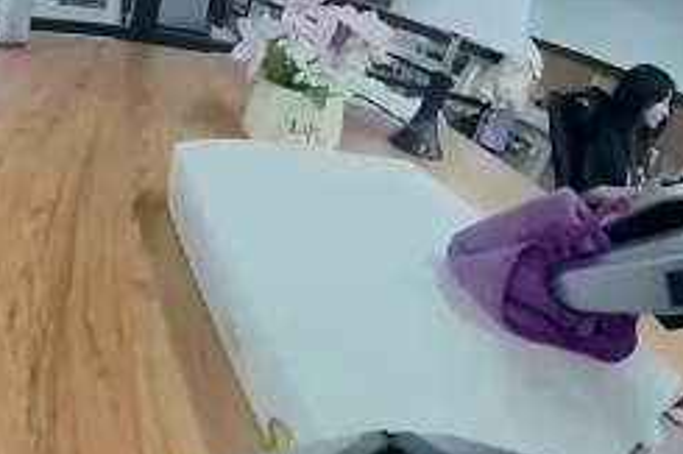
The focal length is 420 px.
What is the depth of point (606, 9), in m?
4.216
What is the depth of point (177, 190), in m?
0.294
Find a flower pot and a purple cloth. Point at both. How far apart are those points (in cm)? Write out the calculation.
Flower pot: at (280, 115), depth ≈ 48.7 cm
Purple cloth: at (503, 260), depth ≈ 21.9 cm
Difference in the image plane ≈ 24.0 cm
Depth difference = 48.7 − 21.9 = 26.8 cm
Total distance = √(difference in the image plane² + depth difference²) = √(24.0² + 26.8²) = 36.0 cm
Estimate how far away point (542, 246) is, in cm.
21.4
